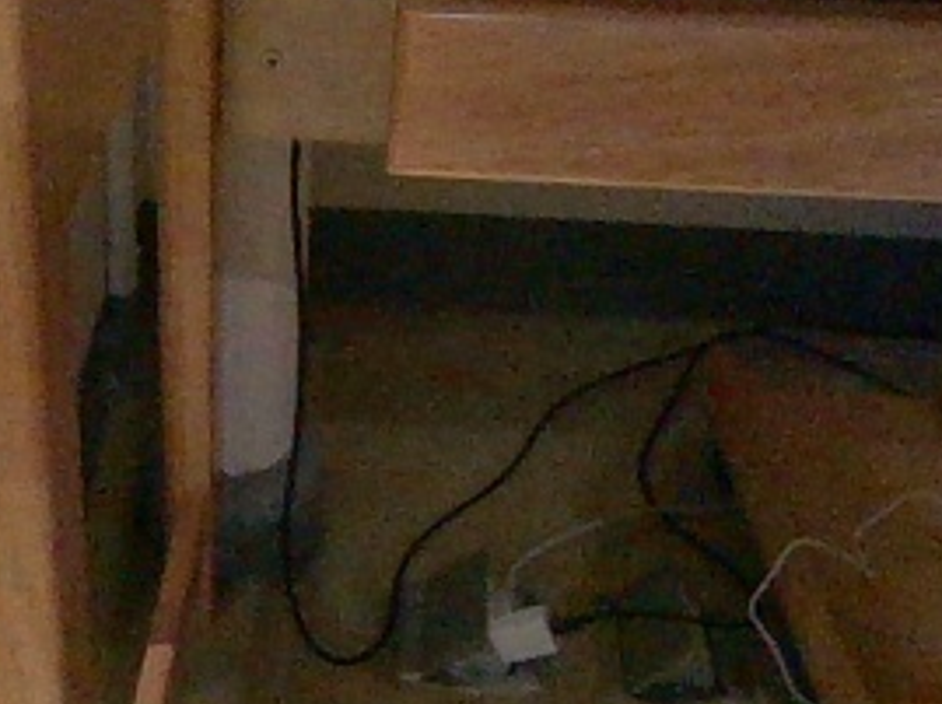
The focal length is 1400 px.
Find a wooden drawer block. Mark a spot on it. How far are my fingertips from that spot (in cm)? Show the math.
Where the fingertips would meet: at (408, 654), depth ≈ 10.2 cm
Wooden drawer block: at (523, 85), depth ≈ 34.3 cm
Forward = object depth − fingertip depth = 34.3 − 10.2 = 24.1 cm
Right of the fingertips ≈ 5.0 cm
Down from the fingertips ≈ -8.9 cm
Straight-line distance = √(forward² + right² + down²) = √(24.1² + 5.0² + (-8.9)²) = 26.2 cm
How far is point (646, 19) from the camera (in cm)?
33.4
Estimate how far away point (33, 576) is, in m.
0.469
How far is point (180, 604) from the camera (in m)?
1.004
